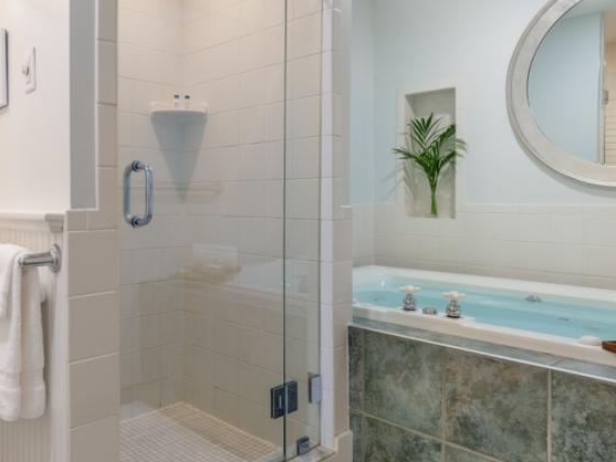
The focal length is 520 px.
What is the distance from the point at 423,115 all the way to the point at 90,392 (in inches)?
116

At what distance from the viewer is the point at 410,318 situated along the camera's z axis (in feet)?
7.10

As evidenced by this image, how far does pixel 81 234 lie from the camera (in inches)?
49.2

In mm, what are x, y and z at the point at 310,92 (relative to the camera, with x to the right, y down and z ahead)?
(-5, -547, 2020)

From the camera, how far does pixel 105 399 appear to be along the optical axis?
135 centimetres

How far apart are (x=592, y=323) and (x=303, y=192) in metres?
1.58

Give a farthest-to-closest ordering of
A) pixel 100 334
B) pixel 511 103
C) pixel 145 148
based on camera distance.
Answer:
pixel 511 103, pixel 145 148, pixel 100 334

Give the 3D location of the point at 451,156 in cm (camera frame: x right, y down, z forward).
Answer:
(88, -50, 353)

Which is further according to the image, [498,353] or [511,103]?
[511,103]

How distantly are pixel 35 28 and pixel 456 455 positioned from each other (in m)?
1.89

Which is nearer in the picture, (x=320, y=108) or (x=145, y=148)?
(x=145, y=148)

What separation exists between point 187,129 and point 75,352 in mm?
863

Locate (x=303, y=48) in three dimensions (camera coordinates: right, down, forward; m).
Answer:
(-0.03, -0.72, 1.99)

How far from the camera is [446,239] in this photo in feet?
11.7

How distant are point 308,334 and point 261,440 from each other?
425mm

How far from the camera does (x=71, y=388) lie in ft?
4.13

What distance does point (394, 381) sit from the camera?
2.04 metres

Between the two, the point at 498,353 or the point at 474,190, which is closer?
the point at 498,353

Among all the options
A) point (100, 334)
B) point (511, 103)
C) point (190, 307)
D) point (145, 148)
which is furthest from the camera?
point (511, 103)

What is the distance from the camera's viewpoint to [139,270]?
1687 millimetres

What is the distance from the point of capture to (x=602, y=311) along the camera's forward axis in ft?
9.43

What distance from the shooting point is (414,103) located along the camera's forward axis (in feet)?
12.1

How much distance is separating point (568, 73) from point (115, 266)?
281 centimetres
